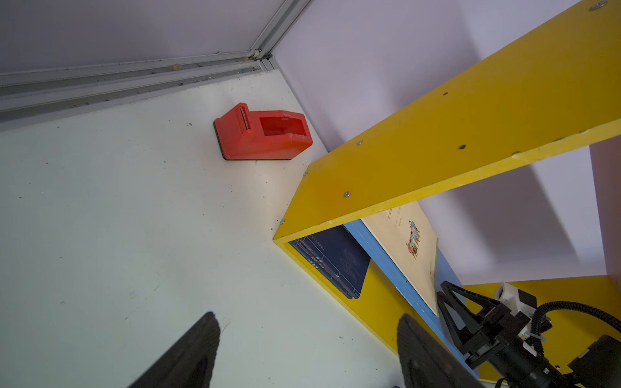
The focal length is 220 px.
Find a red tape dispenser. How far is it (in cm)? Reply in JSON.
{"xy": [264, 140], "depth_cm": 33.5}
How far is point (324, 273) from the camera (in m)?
0.395
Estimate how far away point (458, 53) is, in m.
0.408
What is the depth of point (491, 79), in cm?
24.3
